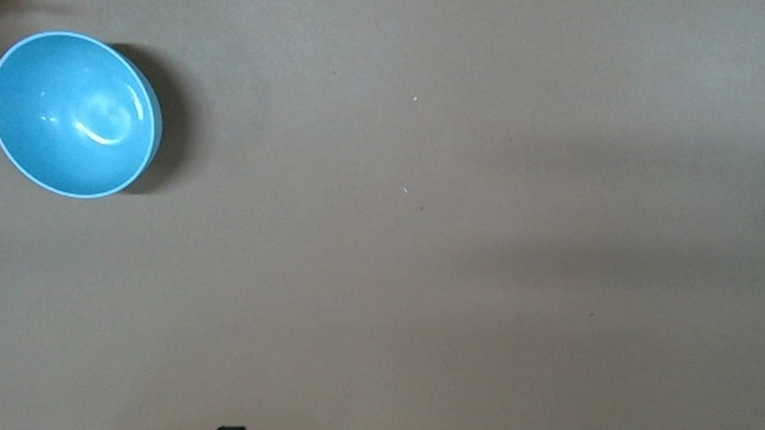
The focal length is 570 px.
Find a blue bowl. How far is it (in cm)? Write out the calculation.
Location: (74, 110)
Endpoints: (18, 168), (127, 59)
Size in pixels = sqrt((127 - 18)^2 + (168 - 59)^2) = 154 px
Physical size: about 13.2 cm
Depth = focal length * physical size / size in pixels = 570 * 13.2 / 154 = 48.9 cm
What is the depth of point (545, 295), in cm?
57.2
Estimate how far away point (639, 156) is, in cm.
54.0
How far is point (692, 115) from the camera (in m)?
0.533
